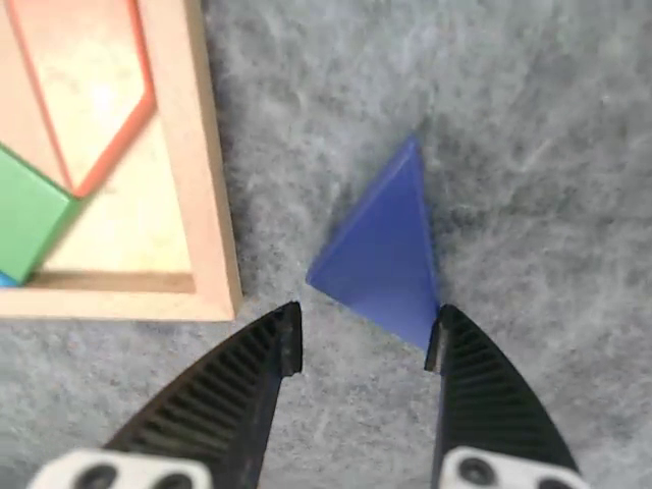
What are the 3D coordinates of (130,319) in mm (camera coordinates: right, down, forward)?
(-61, 25, 148)

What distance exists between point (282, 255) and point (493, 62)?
0.07m

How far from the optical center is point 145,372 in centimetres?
16.0

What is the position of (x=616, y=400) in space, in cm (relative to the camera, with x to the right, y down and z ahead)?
(9.8, 5.4, 15.4)

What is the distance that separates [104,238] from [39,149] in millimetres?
29

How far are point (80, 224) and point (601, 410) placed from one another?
0.576 ft

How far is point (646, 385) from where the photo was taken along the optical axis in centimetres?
15.0

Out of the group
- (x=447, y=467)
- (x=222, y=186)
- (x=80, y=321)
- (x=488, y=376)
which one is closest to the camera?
(x=447, y=467)

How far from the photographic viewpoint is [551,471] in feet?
0.24

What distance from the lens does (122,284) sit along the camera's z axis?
0.14m

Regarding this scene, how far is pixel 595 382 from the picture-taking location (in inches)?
5.90

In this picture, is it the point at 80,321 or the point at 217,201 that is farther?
the point at 80,321

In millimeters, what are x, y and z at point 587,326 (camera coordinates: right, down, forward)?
(79, 26, 138)

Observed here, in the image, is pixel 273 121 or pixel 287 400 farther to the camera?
pixel 287 400

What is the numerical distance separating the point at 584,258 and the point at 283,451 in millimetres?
124

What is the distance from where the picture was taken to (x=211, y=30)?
0.336 ft

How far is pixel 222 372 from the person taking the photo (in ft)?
0.32

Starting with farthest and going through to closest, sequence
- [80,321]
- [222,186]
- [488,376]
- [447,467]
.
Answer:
[80,321] > [222,186] > [488,376] > [447,467]

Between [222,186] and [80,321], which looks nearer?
[222,186]

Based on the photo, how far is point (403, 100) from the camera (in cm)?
10.8

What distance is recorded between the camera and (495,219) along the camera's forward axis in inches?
4.80

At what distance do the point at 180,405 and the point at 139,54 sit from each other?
0.08 meters
